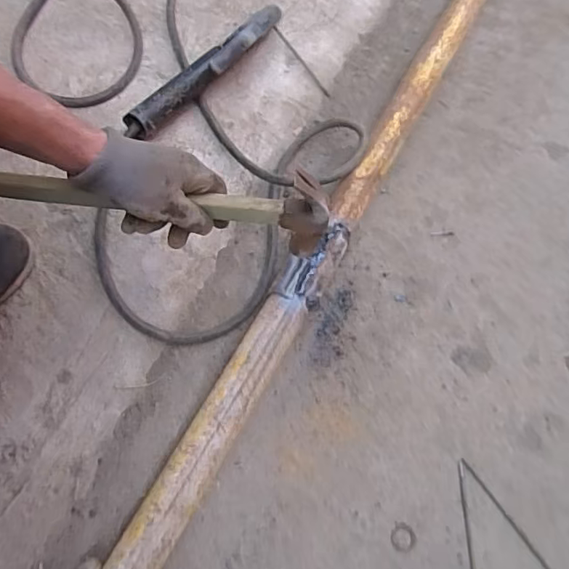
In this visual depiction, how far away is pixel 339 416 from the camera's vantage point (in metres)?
0.641

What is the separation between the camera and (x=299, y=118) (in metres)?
0.796

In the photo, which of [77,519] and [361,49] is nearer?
[77,519]

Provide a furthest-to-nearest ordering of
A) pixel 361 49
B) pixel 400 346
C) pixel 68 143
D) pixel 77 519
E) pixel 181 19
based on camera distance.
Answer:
pixel 361 49
pixel 181 19
pixel 400 346
pixel 77 519
pixel 68 143

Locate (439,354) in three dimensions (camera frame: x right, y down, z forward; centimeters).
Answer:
(18.5, 8.2, 67.7)

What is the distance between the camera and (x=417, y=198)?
771 mm

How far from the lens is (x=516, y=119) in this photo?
83.9cm

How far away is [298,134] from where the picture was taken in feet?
2.592

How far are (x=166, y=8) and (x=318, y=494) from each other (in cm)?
70.3

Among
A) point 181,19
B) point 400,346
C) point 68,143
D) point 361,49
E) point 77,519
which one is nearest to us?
point 68,143

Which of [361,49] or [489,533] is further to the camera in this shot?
[361,49]

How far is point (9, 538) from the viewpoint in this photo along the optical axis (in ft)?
1.829

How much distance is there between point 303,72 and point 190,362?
1.555 feet

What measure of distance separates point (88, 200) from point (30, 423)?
265 mm

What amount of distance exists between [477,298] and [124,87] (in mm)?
550

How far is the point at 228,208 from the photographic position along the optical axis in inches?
20.42

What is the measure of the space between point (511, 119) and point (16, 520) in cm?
85.3

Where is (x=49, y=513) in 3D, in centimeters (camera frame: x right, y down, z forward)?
(-25.7, 24.5, 57.4)

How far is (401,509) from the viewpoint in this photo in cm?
60.5

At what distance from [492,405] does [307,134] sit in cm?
44.2

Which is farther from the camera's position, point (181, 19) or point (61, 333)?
point (181, 19)

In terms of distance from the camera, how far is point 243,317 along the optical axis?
0.676 m

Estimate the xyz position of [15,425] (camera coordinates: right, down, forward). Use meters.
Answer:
(-0.300, 0.154, 0.580)
